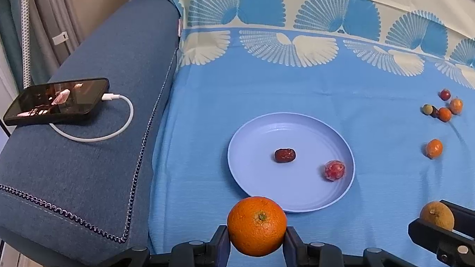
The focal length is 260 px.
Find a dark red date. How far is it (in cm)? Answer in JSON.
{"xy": [285, 155], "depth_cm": 41.5}
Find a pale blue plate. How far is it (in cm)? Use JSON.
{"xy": [252, 131], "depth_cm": 45.1}
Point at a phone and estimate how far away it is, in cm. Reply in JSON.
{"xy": [57, 106], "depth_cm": 24.9}
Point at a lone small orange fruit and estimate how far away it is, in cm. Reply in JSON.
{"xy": [433, 147], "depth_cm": 43.3}
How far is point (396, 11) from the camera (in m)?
0.62
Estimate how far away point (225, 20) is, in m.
0.63
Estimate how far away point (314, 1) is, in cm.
61.9
